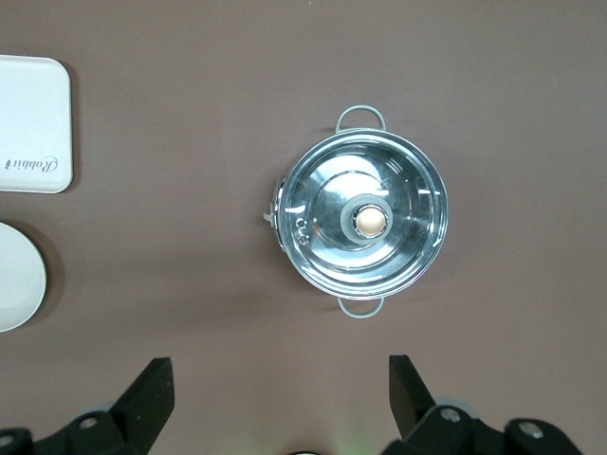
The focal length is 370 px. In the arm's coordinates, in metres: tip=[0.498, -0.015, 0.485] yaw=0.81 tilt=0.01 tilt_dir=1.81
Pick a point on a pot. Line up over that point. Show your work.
Pot: at (362, 224)
Going straight down, the gripper lands at: (294, 241)
Offset right in the picture ≈ 0.088 m
Offset up in the picture ≈ 0.032 m
Picture right, in the arm's axes = (cos(yaw), sin(yaw)) = (cos(0.81), sin(0.81)) = (0.689, 0.724)
Picture up, in the arm's axes = (-sin(yaw), cos(yaw)) = (-0.724, 0.689)
Move = offset right × picture right + offset up × picture up = 0.088 × (0.689, 0.724) + 0.032 × (-0.724, 0.689) = (0.037, 0.086) m
Goal = tip + move = (0.498, -0.015) + (0.037, 0.086) = (0.535, 0.071) m
Length of the move = √(0.037² + 0.086²) = 0.094 m
Lined up to begin with (within 0.02 m)? 0.094 ≥ 0.02, so no
